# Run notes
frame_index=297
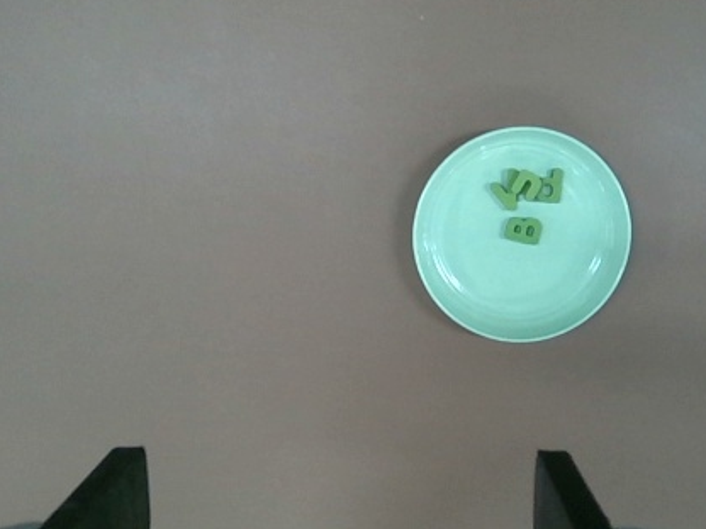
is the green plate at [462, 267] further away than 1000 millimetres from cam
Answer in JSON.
{"value": false}
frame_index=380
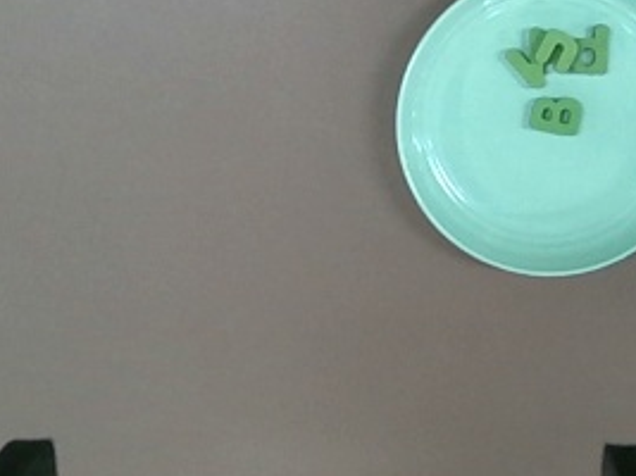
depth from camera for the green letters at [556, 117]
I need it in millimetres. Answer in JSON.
{"value_mm": 588}
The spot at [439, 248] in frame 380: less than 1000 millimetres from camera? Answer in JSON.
{"value": true}
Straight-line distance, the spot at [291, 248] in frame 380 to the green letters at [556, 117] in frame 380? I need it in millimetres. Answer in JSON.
{"value_mm": 200}
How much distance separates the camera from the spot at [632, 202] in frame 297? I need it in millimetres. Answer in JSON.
{"value_mm": 611}
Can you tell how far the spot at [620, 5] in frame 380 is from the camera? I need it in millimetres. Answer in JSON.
{"value_mm": 565}
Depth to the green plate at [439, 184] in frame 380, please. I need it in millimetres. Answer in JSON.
{"value_mm": 606}
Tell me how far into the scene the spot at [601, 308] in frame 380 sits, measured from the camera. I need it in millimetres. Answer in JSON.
{"value_mm": 630}
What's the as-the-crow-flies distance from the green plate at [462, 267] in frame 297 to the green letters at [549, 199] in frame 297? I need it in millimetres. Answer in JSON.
{"value_mm": 103}
